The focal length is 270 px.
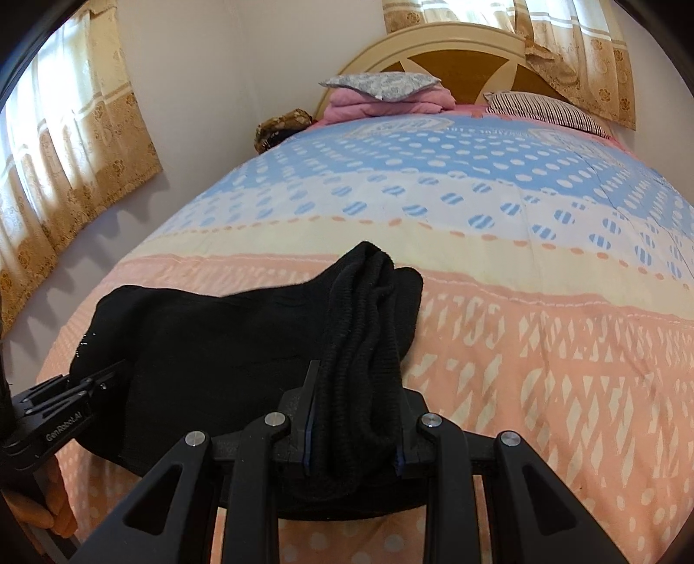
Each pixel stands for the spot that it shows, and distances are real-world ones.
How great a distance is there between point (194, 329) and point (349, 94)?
1.300m

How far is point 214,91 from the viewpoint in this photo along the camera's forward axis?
126.0cm

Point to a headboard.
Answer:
(456,48)

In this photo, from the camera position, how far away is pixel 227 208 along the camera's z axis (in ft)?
1.536

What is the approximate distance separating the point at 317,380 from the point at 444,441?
0.168ft

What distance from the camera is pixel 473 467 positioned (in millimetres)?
61

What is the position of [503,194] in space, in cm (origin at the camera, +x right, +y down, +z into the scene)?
(21.1, -14.0, 30.2)

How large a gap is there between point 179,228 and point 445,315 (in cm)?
53.5

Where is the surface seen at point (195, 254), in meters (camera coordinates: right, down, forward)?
(-0.230, -0.065, 0.353)

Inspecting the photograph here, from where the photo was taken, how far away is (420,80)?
0.931 meters

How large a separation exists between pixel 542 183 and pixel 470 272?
0.285 metres

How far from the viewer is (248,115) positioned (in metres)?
1.577

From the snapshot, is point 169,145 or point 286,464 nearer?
point 286,464

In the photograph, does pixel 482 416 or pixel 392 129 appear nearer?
pixel 482 416

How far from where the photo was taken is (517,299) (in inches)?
7.06

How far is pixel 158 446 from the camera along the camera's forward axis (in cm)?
12.3

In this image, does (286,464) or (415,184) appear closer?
(286,464)

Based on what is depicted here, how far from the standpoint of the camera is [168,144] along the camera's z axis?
112.0 cm
